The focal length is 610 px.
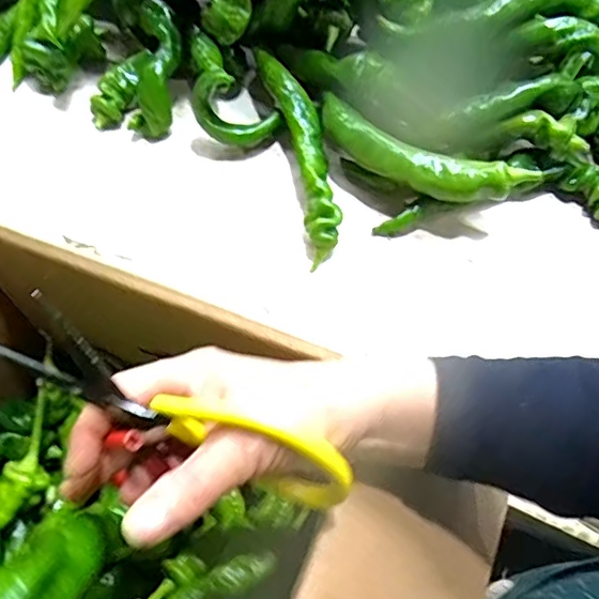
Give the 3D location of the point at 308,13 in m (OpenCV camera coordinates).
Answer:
(0.009, -0.283, 0.600)

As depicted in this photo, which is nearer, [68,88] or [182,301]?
[182,301]

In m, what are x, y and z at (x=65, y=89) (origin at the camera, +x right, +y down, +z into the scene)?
(-0.236, -0.213, 0.614)

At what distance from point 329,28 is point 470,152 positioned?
172 millimetres

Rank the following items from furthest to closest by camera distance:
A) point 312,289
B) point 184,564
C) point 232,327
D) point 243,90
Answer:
point 243,90 → point 312,289 → point 184,564 → point 232,327

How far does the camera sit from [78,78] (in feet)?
2.049

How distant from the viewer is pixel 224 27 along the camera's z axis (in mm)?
547

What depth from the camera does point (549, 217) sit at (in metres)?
0.567

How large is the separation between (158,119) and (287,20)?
147 mm

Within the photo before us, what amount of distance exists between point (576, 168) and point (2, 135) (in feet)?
1.769

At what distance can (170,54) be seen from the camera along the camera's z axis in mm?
560

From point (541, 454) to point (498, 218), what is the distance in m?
0.318

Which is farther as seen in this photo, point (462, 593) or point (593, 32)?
point (593, 32)

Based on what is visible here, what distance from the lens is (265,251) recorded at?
546 millimetres

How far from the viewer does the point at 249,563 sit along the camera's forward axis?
437 mm

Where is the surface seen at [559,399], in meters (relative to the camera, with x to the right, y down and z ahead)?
(0.125, 0.048, 0.292)

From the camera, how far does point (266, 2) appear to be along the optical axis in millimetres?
539

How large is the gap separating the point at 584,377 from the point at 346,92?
355mm

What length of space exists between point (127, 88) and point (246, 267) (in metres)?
0.213

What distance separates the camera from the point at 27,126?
593 millimetres

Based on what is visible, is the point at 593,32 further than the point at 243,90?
No

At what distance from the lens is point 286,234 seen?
55.3 centimetres

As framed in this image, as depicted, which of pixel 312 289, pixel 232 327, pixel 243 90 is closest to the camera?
pixel 232 327
